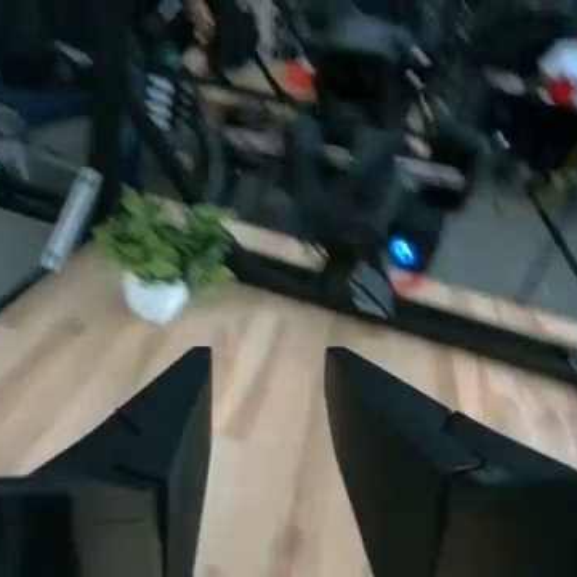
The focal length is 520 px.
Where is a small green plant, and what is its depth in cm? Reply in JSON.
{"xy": [167, 242], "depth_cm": 56.1}
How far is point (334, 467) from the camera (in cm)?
50.3
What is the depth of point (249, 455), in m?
0.50
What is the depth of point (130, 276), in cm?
61.1
